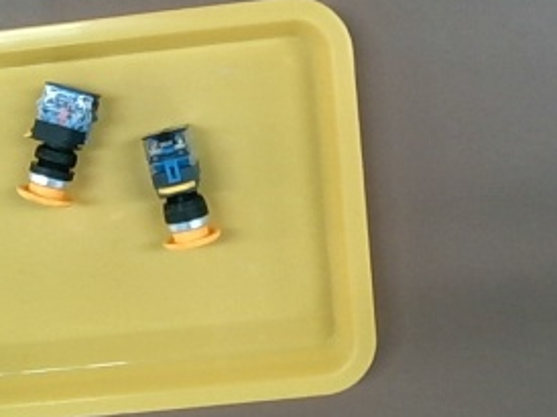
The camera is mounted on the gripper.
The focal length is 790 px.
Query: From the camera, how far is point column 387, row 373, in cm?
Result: 57.2 cm.
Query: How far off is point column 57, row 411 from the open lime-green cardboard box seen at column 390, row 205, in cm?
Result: I can't tell, because I don't see any open lime-green cardboard box.
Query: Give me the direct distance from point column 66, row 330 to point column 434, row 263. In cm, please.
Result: 26.3 cm.
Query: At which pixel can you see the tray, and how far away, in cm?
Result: column 131, row 310, 55.4 cm
